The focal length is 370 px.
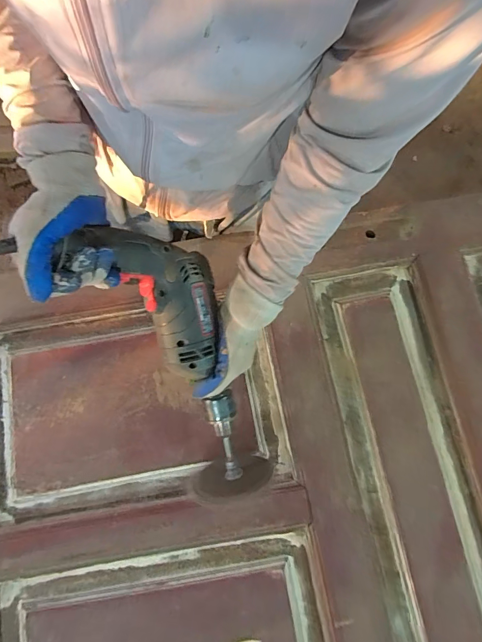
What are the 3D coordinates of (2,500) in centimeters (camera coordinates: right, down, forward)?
(-34.7, 25.7, 54.3)

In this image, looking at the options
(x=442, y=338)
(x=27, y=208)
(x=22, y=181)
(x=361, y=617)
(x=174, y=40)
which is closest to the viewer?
(x=174, y=40)

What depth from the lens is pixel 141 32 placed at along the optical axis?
0.178m

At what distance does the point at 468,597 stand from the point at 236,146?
640mm

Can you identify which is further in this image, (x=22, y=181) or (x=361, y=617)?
(x=22, y=181)

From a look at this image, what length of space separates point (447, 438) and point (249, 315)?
36.9 centimetres

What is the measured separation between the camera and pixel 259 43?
196mm

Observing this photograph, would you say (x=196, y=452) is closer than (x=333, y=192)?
No

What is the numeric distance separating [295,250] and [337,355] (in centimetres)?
25.3

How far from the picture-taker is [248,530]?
53.1 cm

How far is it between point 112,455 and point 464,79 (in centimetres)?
57.8

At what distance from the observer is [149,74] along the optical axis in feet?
0.673

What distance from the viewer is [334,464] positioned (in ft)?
1.811

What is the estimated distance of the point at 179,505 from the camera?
53.0cm

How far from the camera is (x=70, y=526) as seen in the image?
0.532m

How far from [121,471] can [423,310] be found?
1.700ft

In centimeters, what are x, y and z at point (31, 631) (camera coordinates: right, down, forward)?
(-28.2, 41.3, 51.0)

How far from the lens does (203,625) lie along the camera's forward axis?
1.698ft

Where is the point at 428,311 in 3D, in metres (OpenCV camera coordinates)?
(0.293, -0.019, 0.597)

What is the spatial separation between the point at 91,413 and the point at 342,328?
405 mm

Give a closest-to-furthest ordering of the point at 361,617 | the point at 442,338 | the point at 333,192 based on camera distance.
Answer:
1. the point at 333,192
2. the point at 361,617
3. the point at 442,338

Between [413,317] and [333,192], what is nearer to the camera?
[333,192]

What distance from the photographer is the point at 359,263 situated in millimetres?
597
